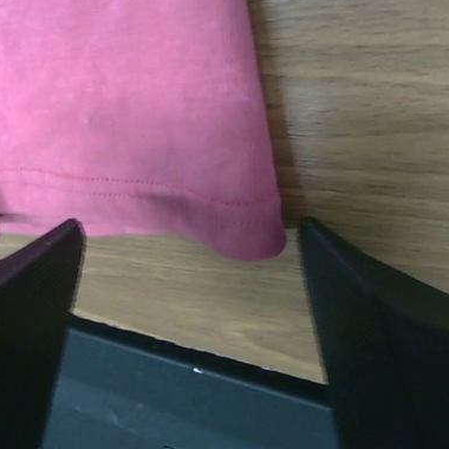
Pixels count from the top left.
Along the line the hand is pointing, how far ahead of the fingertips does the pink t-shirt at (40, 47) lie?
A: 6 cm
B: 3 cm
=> A
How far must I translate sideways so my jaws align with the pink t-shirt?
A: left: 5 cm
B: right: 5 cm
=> A
